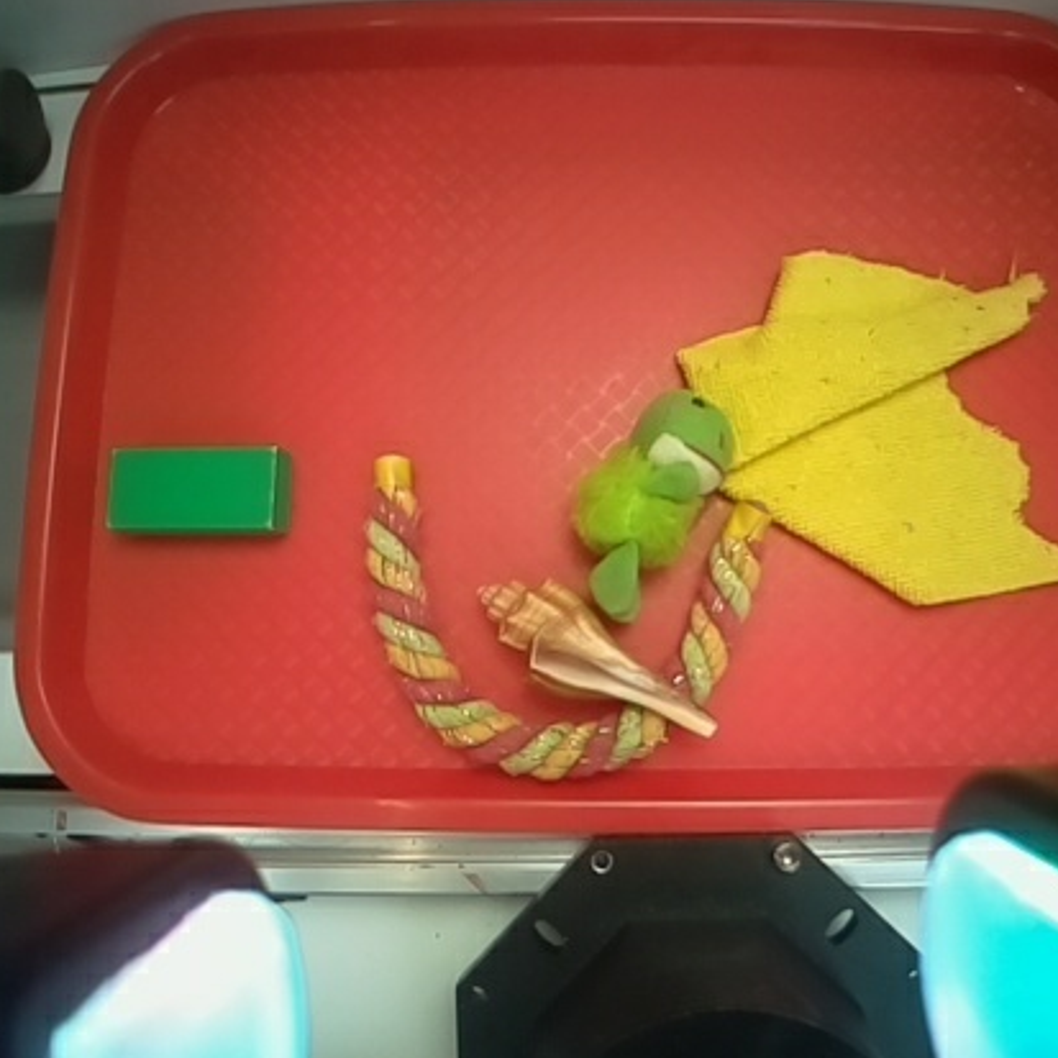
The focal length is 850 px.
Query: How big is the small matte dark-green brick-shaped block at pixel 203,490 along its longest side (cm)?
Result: 6.4 centimetres
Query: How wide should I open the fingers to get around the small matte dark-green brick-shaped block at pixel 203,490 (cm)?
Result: 3.1 centimetres
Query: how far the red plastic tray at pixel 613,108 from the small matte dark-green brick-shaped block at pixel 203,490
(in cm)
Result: 20.4 centimetres
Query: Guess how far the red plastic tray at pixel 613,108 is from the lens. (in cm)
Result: 31.2 centimetres
